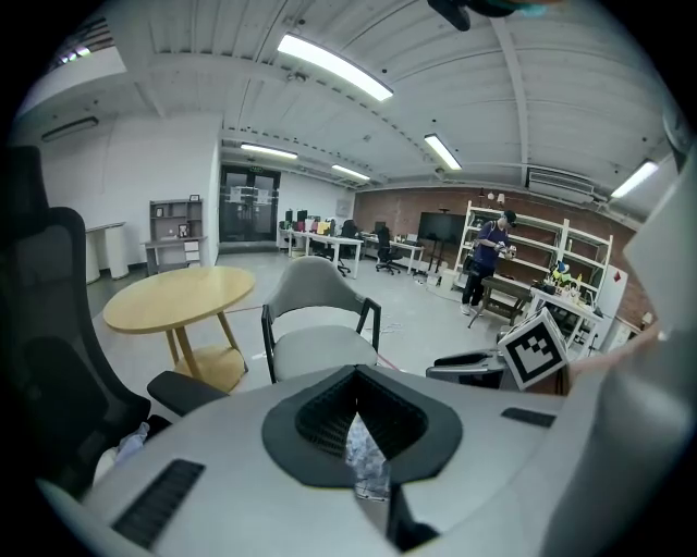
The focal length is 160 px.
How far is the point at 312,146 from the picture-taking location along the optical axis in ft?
10.429

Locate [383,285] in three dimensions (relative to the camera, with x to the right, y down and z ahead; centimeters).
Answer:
(61.4, 4.6, 307.0)

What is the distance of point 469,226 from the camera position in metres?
2.908

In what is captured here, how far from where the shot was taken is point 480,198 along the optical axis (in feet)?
9.665

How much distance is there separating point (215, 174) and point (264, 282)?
8.016 ft

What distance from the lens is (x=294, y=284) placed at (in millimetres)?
799

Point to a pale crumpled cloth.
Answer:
(367, 456)

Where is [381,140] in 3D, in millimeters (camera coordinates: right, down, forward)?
(607, -2865, 2661)

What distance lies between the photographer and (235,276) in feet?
1.999

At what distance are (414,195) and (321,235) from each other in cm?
316.1

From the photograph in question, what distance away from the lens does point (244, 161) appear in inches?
129.32

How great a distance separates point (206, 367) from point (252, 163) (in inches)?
195.70

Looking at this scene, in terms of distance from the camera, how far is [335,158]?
12.137 feet

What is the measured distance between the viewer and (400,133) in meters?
2.262

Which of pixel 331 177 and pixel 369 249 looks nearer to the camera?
pixel 331 177

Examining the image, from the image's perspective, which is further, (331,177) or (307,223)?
(331,177)

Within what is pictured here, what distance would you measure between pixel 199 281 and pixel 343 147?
4.102 metres

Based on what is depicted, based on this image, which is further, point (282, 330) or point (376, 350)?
point (282, 330)
